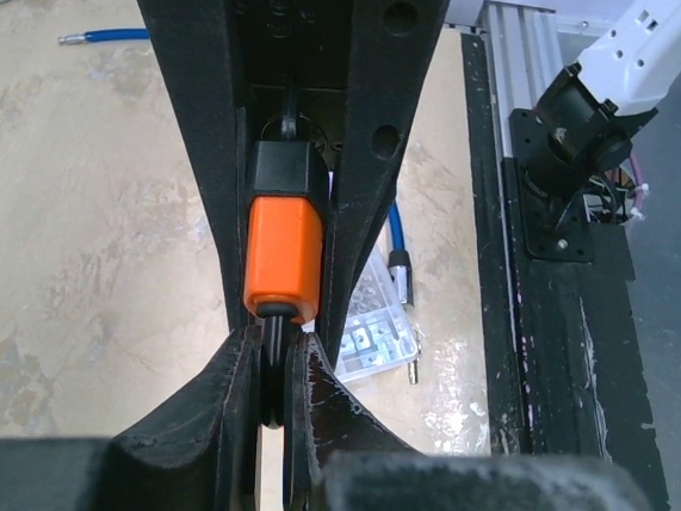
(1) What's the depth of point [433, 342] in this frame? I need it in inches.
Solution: 19.5 inches.
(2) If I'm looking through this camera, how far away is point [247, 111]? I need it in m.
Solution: 0.144 meters.
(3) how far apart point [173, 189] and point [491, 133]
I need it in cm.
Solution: 37.8 centimeters.
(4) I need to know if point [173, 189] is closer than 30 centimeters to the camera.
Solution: No.
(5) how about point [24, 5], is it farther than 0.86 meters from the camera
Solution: No.
